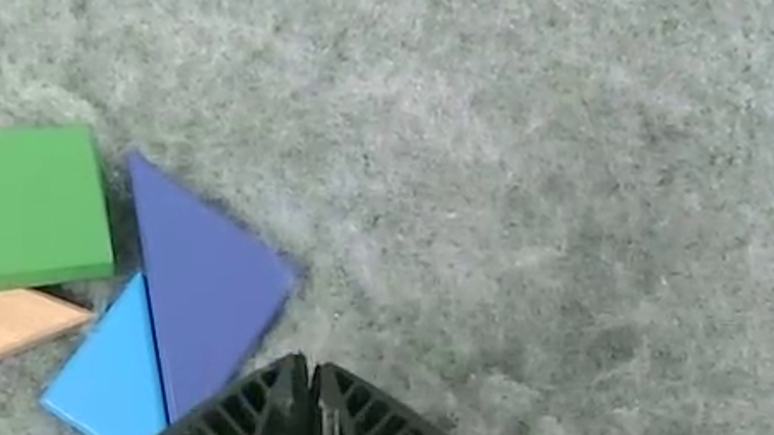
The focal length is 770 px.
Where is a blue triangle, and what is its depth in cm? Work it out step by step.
Location: (112, 379)
Endpoints: (87, 337), (162, 394)
Size in pixels = sqrt((162 - 87)^2 + (394 - 337)^2) = 94 px
Actual size: about 2.0 cm
Depth = focal length * actual size / size in pixels = 770 * 2.0 / 94 = 16.4 cm
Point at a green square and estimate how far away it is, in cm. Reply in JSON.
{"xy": [17, 206], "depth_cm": 16.2}
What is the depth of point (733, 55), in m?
0.222
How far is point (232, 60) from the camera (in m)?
0.193
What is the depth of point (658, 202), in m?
0.205
